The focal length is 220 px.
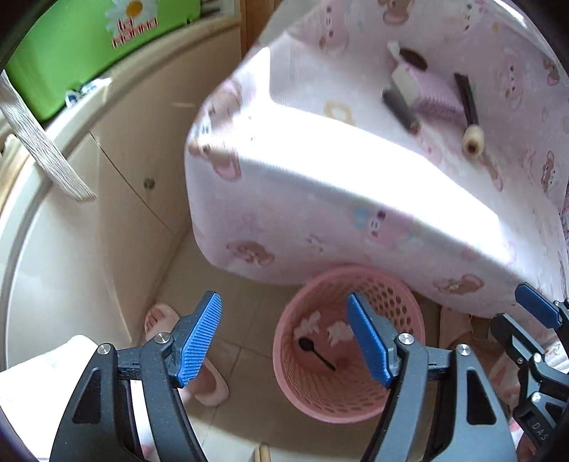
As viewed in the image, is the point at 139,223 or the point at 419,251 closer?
the point at 419,251

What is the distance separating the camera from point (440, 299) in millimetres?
245

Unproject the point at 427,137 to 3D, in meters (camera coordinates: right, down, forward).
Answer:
(0.127, -0.088, 0.146)

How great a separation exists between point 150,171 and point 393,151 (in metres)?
0.37

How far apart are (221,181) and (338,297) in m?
0.36

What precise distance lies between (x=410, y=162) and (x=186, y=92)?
398 millimetres

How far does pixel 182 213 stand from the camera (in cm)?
48.7

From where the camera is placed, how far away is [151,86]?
0.763 feet

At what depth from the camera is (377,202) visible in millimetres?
114

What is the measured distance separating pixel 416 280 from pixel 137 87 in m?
0.46

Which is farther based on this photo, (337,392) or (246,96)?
(337,392)

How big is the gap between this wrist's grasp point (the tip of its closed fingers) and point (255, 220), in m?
0.10

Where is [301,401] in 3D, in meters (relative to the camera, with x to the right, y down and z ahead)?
(0.025, 0.227, 0.239)

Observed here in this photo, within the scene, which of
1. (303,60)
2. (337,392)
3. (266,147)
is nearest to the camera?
(266,147)

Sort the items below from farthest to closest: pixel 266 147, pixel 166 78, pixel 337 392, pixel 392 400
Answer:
pixel 337 392 > pixel 166 78 > pixel 266 147 > pixel 392 400

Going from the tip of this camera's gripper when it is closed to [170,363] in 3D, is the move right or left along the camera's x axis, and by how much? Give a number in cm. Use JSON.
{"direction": "left", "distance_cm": 4.0}

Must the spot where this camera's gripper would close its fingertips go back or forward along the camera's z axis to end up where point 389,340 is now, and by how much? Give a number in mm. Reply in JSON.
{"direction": "back", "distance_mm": 60}

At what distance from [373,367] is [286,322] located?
223mm

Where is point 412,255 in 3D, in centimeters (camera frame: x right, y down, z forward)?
(9.8, 1.4, 14.4)

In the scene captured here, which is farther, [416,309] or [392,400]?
[416,309]

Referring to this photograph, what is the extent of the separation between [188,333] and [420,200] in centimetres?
14.3

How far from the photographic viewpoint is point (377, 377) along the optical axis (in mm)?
63

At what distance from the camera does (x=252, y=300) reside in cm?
50.0

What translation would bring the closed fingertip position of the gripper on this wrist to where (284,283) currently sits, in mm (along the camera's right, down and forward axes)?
(2, 56, 292)

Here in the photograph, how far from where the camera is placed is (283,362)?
285 mm

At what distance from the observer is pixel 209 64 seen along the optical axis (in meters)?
0.33

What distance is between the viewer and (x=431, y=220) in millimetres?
110
